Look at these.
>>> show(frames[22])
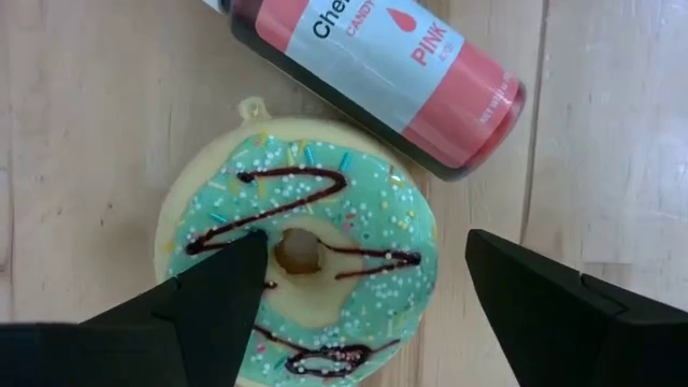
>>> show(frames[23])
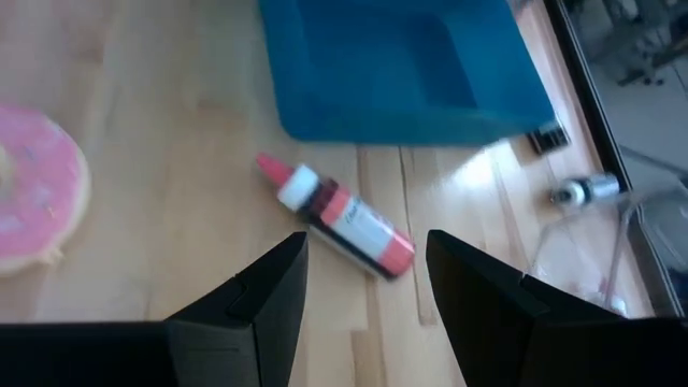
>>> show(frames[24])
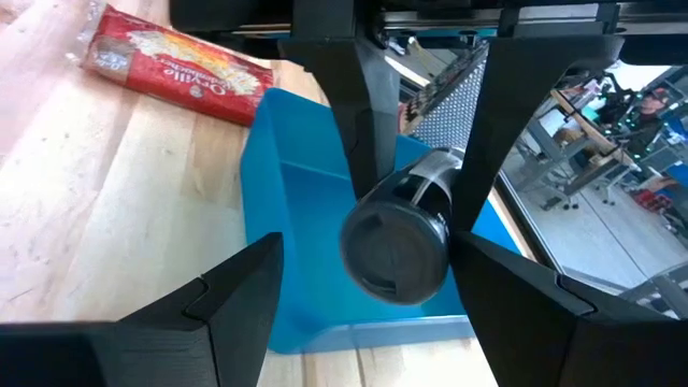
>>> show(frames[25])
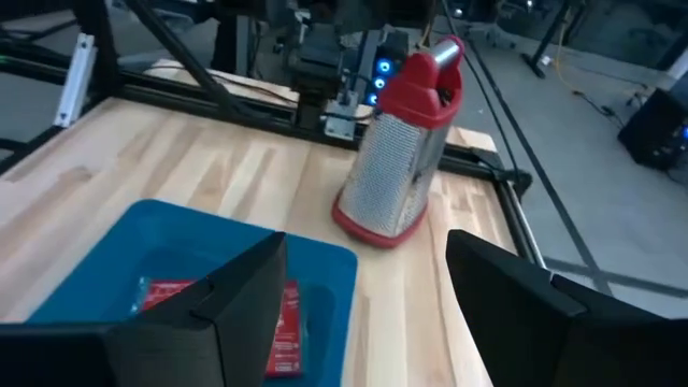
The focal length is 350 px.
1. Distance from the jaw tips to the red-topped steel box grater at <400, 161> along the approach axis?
296 mm
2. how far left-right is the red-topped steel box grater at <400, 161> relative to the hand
Right 55 mm
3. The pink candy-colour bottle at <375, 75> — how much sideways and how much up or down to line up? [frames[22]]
Left 3 mm / up 52 mm
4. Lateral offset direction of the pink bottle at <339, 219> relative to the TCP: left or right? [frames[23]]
Left
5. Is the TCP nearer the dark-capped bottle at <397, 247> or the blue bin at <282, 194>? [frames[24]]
The dark-capped bottle
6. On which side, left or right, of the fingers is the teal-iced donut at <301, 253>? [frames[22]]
Left
